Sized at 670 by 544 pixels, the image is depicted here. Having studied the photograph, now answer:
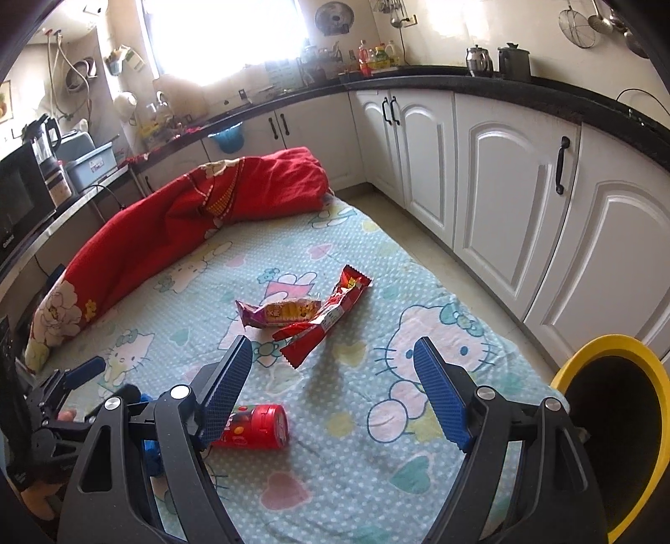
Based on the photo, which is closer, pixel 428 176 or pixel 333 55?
pixel 428 176

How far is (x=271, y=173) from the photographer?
15.50 inches

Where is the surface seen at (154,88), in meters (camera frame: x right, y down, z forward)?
(-1.259, -1.320, 1.108)

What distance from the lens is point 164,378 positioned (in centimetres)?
21.5

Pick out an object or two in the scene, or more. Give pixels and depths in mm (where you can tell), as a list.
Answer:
- red can (256,427): 144 mm
- cartoon-cat bed sheet (419,260)
- yellow bin (653,377)

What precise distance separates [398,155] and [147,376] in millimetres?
1153

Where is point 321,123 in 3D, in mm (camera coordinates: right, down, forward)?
(-61, -831, 1235)

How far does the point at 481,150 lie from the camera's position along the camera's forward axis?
0.555 meters

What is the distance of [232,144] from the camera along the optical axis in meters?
1.104

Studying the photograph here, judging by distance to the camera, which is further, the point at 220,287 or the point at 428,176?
the point at 428,176

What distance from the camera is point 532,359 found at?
0.596 metres

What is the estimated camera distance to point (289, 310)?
24.1cm

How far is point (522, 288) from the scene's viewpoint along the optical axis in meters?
0.594

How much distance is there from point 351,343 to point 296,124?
4.373 ft

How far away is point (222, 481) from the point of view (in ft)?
0.444

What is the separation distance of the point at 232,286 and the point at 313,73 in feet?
5.856

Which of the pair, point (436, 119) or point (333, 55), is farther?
point (333, 55)

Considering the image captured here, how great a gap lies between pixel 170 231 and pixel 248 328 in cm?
26.3
